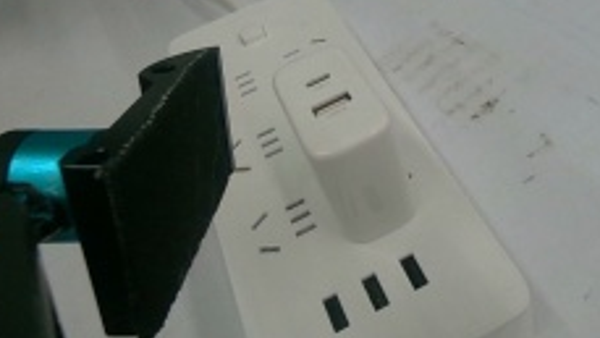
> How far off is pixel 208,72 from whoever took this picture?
0.111 meters
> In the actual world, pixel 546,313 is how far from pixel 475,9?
0.174 meters
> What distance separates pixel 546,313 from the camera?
0.192 meters
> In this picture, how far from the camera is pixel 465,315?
0.171 meters
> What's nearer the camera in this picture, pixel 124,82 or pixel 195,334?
pixel 195,334
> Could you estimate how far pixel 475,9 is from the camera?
0.297 meters
